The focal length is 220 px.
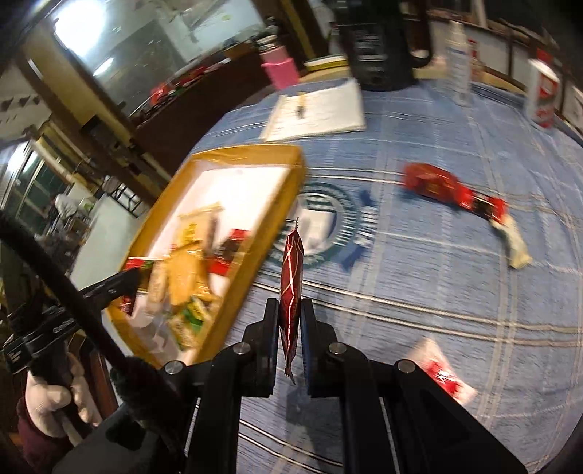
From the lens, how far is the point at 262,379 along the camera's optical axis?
0.225 feet

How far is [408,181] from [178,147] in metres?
1.333

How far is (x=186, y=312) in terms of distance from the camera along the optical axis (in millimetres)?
209

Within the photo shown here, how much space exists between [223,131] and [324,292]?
45.3 centimetres

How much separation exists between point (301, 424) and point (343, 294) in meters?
0.125

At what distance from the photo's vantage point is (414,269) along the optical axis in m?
0.182

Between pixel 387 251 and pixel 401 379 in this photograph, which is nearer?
pixel 401 379

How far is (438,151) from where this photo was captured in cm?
23.3

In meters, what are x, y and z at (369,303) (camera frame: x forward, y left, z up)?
(0.184, -0.070, -0.050)

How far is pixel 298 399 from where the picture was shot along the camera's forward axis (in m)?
0.162

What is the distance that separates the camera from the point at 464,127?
0.234 meters

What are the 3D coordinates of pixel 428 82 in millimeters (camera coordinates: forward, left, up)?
(310, -294, 347)

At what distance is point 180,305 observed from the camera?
217 millimetres

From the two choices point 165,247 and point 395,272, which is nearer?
point 395,272

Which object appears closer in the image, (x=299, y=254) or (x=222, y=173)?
(x=299, y=254)

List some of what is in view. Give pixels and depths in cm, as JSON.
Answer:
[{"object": "tray", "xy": [288, 190], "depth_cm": 25.0}, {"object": "dark red packet", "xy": [292, 277], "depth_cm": 12.8}]

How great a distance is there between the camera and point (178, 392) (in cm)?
5.6

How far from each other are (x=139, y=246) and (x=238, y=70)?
1304 millimetres
